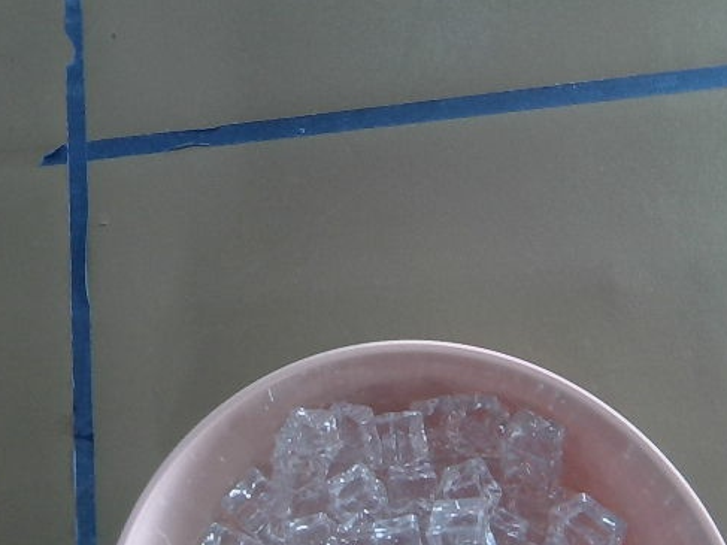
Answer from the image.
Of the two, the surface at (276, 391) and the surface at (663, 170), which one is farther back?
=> The surface at (663, 170).
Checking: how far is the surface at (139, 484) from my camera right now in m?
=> 0.33 meters.
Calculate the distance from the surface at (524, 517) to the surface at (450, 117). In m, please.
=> 0.18 meters.
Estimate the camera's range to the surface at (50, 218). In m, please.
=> 0.35 meters.
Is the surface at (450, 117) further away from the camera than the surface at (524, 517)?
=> Yes.
